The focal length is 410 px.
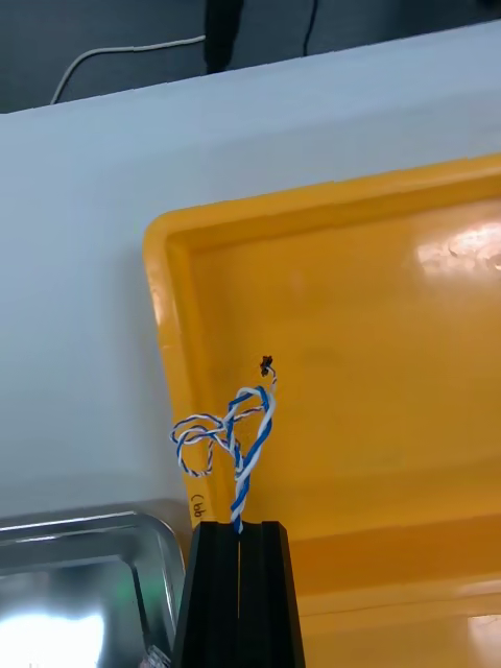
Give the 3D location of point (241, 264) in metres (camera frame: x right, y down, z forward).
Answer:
(0.000, -0.059, 0.353)

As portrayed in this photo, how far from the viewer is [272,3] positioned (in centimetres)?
103.6

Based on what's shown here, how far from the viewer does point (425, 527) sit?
35.2 centimetres

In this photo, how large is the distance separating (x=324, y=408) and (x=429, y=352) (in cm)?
10.1

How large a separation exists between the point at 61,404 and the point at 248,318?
18.7 centimetres

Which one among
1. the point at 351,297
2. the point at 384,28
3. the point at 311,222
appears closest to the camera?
the point at 311,222

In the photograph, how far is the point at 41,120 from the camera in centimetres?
36.0

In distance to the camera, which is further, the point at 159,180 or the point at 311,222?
the point at 159,180

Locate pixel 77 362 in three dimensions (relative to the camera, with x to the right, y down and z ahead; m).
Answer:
(-0.147, 0.026, 0.368)

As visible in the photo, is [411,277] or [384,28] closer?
[411,277]

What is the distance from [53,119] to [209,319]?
8.83 inches

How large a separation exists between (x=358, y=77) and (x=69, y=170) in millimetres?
260

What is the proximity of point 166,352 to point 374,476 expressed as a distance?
0.689 feet

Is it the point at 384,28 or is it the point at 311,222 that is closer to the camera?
the point at 311,222

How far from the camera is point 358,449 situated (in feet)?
1.17

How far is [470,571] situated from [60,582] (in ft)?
1.15

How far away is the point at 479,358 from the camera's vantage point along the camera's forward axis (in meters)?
0.34

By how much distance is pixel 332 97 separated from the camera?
0.34m

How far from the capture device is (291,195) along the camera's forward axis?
0.28 meters

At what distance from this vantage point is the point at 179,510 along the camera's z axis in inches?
14.57

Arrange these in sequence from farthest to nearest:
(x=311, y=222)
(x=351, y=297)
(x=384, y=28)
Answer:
(x=384, y=28)
(x=351, y=297)
(x=311, y=222)

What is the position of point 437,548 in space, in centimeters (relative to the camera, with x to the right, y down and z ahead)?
(15.7, 17.2, 32.6)

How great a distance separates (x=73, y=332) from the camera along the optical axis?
0.37 metres
